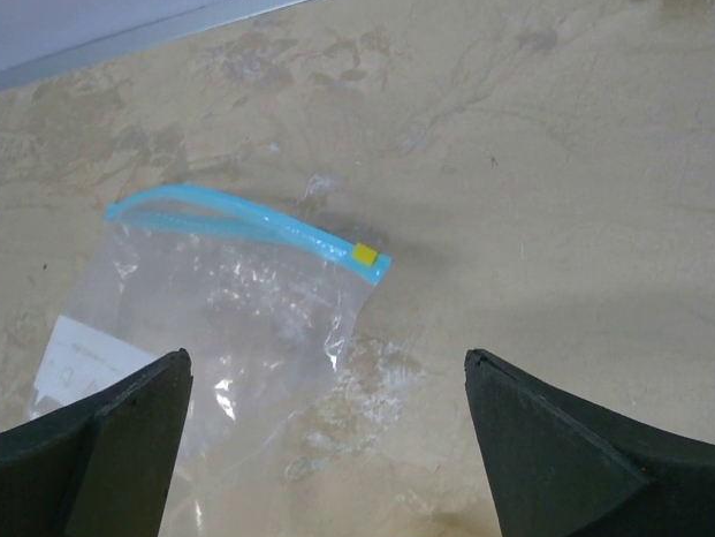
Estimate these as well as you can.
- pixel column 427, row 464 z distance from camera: 296 mm.
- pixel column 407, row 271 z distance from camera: 316 mm.
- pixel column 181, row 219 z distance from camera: 375 mm.
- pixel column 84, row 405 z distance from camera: 98 mm.
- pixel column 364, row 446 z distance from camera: 309 mm.
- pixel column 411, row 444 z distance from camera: 300 mm.
